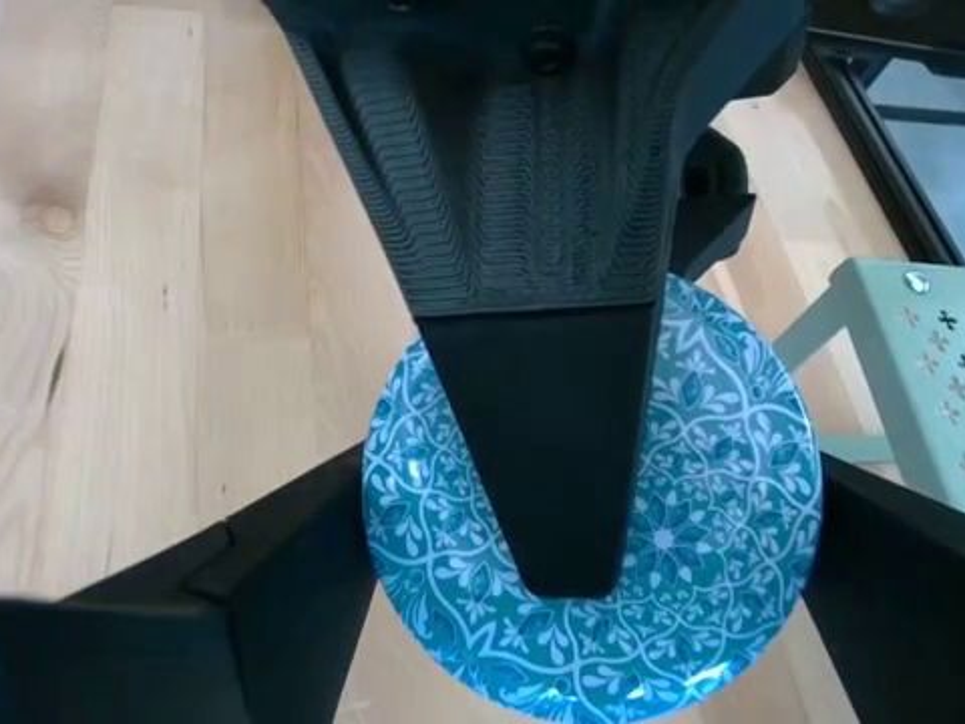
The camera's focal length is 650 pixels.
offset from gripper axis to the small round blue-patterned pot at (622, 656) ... Right by 0.1 inches, then down by 0.4 inches.
